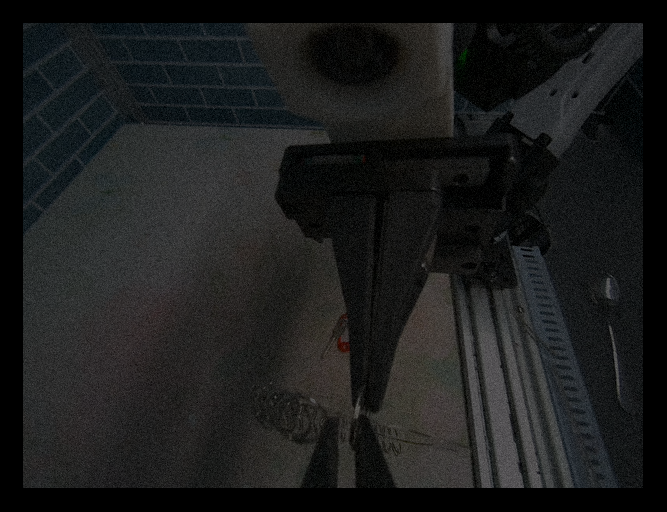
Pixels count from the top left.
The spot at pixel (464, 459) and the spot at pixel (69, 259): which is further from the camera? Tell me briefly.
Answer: Probably the spot at pixel (69, 259).
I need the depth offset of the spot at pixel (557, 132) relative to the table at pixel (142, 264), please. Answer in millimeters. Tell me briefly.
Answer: Estimated -150 mm.
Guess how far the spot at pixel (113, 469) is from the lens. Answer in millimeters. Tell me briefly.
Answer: It's 265 mm away.
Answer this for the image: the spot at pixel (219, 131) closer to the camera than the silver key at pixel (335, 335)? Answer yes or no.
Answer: No
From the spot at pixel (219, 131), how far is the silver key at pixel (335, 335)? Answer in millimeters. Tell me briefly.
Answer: It comes to 496 mm.
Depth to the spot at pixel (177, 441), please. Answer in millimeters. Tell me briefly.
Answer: It's 274 mm away.
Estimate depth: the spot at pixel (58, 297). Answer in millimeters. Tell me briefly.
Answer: The spot at pixel (58, 297) sits about 383 mm away.
